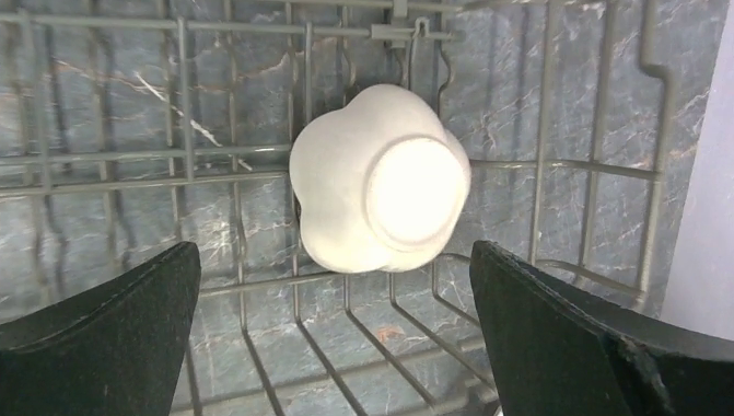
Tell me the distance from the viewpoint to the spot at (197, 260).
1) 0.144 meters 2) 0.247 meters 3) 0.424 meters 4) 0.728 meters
1

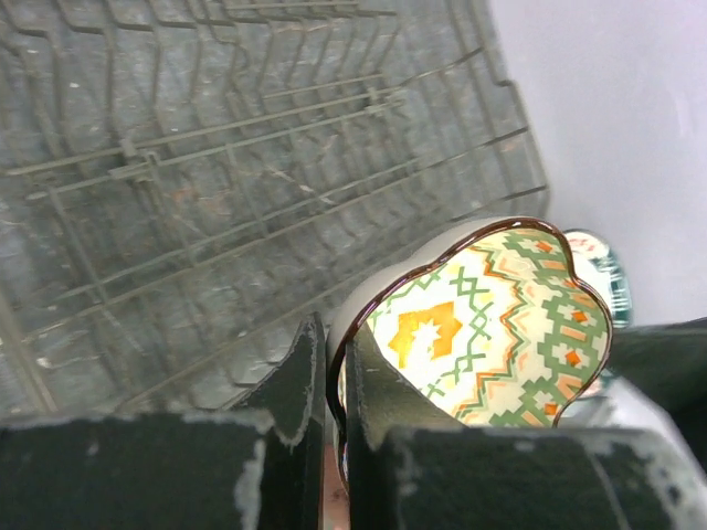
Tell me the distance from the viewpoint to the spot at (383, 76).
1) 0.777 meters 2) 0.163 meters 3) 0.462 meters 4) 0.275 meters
3

